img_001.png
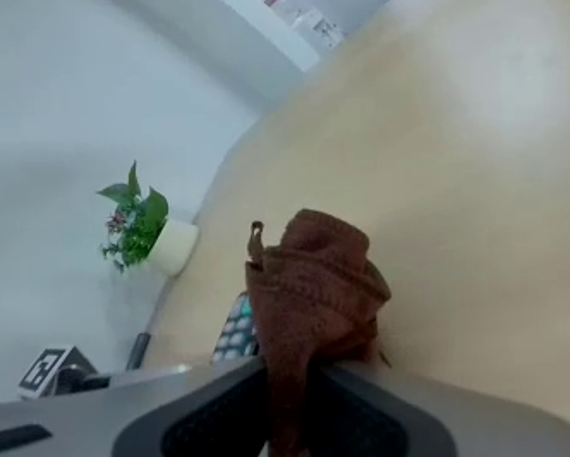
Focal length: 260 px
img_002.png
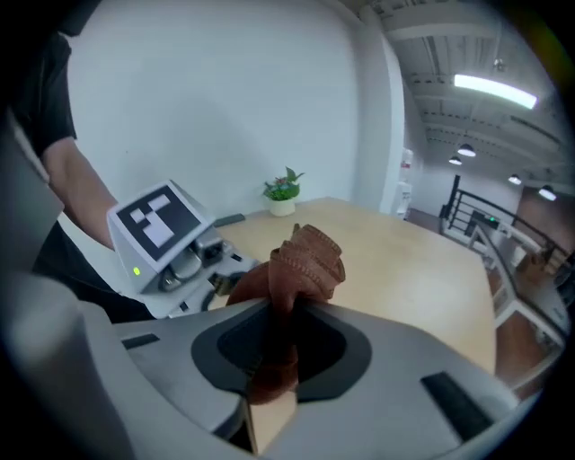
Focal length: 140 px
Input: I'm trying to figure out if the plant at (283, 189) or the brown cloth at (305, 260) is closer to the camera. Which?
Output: the brown cloth
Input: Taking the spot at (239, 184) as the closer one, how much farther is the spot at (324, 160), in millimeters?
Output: 256 mm
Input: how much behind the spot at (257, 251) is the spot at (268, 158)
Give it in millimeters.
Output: 224 mm
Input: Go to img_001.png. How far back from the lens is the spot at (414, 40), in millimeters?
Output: 272 mm
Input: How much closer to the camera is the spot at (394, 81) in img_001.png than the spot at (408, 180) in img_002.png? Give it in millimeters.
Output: 1149 mm
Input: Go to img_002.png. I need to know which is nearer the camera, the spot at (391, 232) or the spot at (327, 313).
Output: the spot at (327, 313)
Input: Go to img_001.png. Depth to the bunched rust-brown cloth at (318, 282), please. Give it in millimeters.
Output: 101 mm
